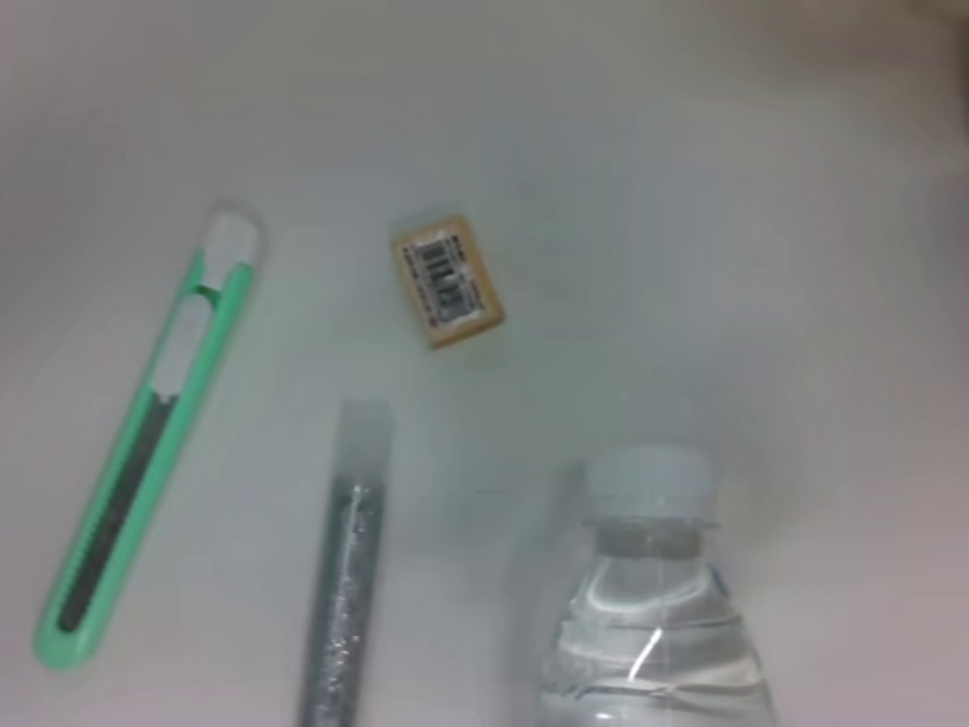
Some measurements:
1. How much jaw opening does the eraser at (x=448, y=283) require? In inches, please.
~0.9 inches
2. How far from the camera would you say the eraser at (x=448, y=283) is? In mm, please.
~244 millimetres
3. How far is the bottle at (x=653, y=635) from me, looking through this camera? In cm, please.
~22.6 centimetres
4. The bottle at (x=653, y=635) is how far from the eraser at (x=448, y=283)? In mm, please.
~103 millimetres
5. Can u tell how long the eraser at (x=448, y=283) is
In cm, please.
~3.2 centimetres
